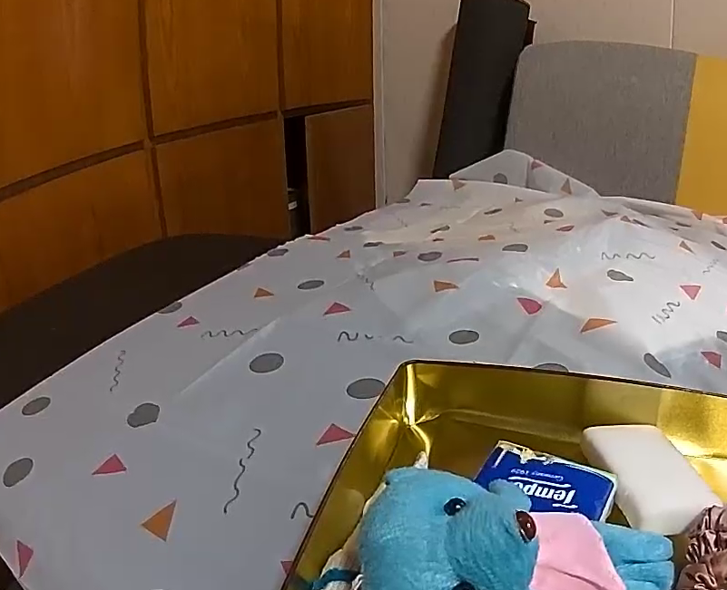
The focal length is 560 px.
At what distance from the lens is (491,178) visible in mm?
1151

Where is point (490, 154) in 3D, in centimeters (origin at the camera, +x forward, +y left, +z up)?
(124.7, -28.2, 33.5)

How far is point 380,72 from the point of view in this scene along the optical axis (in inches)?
61.47

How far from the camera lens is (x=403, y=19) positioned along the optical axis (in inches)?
57.55

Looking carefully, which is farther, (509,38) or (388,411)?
(509,38)

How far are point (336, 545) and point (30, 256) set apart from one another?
2.698 ft

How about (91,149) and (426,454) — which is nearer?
(426,454)

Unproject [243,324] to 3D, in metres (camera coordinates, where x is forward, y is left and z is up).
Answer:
(0.575, 0.125, -0.028)

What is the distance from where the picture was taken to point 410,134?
1577mm

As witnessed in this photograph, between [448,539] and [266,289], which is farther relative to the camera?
[266,289]

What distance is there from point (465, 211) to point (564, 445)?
2.106 ft

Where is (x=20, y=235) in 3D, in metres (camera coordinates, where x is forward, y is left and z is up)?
(0.810, 0.572, 0.134)

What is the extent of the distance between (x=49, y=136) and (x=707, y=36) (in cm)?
134.9

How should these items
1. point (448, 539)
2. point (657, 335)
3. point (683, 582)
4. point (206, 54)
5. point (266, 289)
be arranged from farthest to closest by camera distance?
point (206, 54)
point (266, 289)
point (657, 335)
point (683, 582)
point (448, 539)

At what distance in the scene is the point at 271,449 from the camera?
37.7cm

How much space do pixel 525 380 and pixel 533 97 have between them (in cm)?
93.7

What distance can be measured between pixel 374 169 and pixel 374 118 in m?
0.160

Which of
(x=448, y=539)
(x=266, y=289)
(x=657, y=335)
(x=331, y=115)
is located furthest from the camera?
(x=331, y=115)

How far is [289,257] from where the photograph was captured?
0.767m

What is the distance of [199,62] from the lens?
106.4 cm

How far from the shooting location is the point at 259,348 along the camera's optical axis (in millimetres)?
520

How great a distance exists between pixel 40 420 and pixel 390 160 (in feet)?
4.467

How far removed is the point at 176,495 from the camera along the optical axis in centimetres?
33.7
